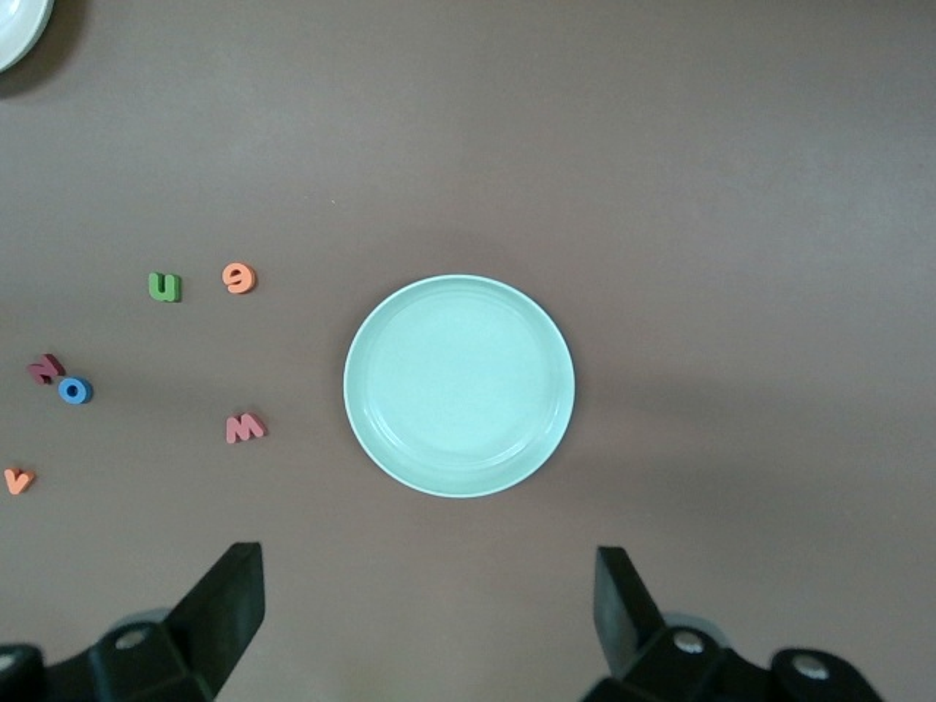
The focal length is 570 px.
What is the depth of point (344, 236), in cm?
48.8
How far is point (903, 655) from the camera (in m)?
0.554
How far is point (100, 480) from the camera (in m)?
0.544
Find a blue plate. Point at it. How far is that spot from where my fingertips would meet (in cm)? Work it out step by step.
Where the fingertips would meet: at (434, 559), depth ≈ 16.4 cm
Blue plate: at (459, 379), depth ≈ 50.5 cm
Forward = object depth − fingertip depth = 50.5 − 16.4 = 34.1 cm
Right of the fingertips ≈ 0.0 cm
Down from the fingertips ≈ -3.6 cm
Total distance = √(forward² + right² + down²) = √(34.1² + 0.0² + (-3.6)²) = 34.3 cm
